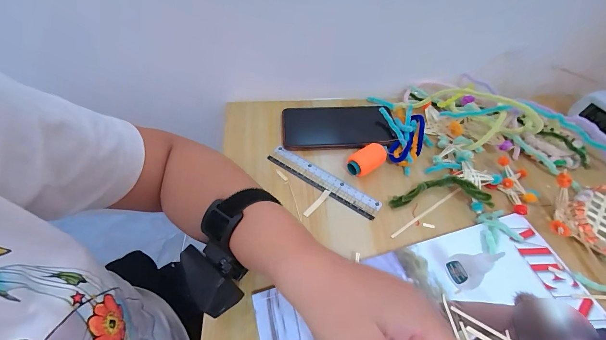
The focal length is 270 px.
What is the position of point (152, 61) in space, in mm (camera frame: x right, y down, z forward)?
(-240, -173, 436)

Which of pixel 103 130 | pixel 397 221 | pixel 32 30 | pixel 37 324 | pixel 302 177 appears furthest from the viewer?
pixel 32 30

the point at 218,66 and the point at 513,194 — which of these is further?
the point at 218,66

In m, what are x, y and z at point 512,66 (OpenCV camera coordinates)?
(0.340, -0.168, 0.443)

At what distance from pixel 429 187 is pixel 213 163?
26.0cm

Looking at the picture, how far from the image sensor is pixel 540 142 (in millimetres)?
390

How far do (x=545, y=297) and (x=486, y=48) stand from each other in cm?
34.4

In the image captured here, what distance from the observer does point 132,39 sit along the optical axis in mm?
406

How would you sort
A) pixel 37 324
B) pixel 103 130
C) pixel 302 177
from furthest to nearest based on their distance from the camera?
pixel 302 177 → pixel 103 130 → pixel 37 324

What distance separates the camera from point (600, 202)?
32.8 cm

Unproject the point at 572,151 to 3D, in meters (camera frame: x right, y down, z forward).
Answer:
(0.363, -0.025, 0.369)

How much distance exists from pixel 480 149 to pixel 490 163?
2.3 cm

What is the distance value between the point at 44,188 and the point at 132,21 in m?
0.29

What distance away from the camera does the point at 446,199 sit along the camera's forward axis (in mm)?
345

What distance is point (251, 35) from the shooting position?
0.33 metres

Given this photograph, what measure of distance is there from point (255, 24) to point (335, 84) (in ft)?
0.58

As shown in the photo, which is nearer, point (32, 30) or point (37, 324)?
point (37, 324)

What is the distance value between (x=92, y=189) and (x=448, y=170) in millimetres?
398

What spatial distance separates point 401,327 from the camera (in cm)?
15.2

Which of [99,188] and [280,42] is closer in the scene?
[99,188]

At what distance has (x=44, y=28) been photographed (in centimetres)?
41.1

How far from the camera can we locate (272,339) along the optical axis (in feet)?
0.80

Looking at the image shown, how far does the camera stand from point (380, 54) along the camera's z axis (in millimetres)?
385
